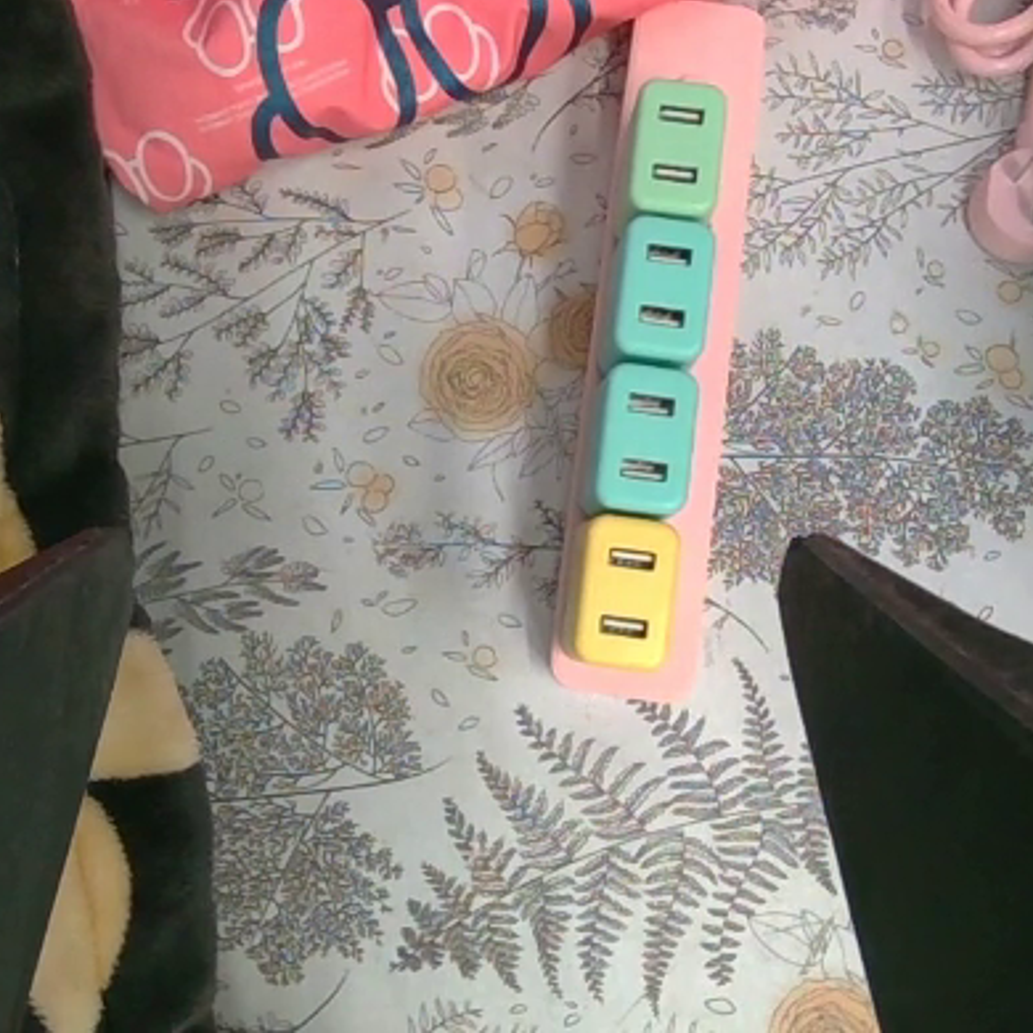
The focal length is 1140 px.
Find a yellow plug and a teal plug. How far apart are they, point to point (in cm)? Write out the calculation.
Yellow plug: at (629, 549), depth ≈ 30.4 cm
Teal plug: at (644, 403), depth ≈ 31.3 cm
Gap across the image ≈ 3.9 cm
Depth gap = 31.3 − 30.4 = 0.9 cm
Total distance = √(gap across the image² + depth gap²) = √(3.9² + 0.9²) = 4.0 cm
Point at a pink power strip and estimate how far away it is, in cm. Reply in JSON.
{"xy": [697, 38], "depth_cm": 37.8}
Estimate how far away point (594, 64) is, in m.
0.406
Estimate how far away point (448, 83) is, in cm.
37.1
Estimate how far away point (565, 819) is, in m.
0.361
